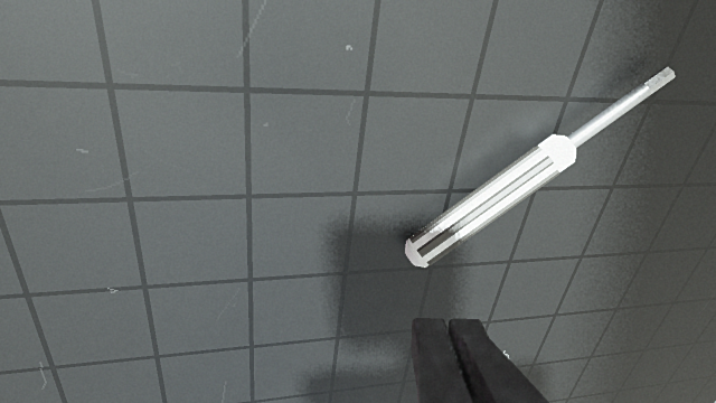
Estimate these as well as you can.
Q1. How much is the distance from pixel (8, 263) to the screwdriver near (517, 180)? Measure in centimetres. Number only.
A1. 18.0

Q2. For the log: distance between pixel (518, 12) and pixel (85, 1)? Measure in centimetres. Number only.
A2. 12.7

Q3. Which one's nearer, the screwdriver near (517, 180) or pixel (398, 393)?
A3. screwdriver near (517, 180)

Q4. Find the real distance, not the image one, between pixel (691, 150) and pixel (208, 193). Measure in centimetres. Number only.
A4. 20.1

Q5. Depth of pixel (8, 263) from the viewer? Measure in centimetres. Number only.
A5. 15.7

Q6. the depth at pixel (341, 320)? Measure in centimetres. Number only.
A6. 20.8

